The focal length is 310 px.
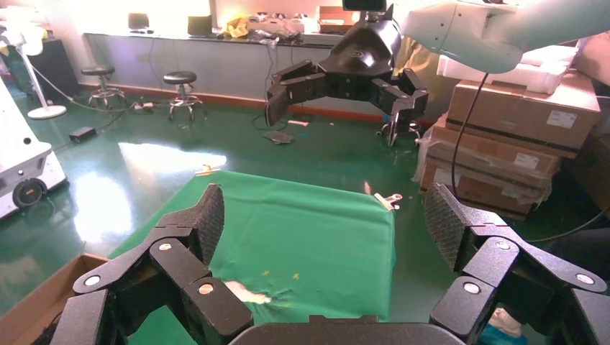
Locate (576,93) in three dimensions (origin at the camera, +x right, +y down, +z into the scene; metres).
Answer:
(1.420, -0.434, 1.626)

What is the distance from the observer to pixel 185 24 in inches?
127.23

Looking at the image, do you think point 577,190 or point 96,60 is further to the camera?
point 96,60

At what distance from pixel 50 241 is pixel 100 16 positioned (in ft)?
9.521

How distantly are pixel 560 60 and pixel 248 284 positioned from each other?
2332mm

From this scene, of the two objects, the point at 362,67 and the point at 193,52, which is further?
the point at 193,52

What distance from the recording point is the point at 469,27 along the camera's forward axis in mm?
482

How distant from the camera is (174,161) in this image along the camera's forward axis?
7.774ft

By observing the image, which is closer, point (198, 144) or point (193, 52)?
point (198, 144)

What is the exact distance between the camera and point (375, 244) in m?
0.728

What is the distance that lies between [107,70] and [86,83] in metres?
0.717

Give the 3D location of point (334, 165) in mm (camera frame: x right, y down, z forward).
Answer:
(223, -82, 2413)

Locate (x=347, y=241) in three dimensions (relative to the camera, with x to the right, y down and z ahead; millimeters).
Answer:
(97, 153, 737)

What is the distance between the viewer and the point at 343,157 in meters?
2.520

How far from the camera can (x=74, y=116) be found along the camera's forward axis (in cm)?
301.7

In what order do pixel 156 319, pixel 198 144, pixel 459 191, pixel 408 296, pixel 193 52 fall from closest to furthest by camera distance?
pixel 156 319 < pixel 408 296 < pixel 459 191 < pixel 198 144 < pixel 193 52

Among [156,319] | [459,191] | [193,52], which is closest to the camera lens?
[156,319]

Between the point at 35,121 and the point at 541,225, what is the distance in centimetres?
407.1

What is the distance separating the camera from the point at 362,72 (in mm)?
327

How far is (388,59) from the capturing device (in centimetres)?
35.0

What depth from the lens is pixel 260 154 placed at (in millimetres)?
2536

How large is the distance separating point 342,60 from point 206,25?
3179 mm

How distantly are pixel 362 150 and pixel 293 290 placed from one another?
212.8 centimetres
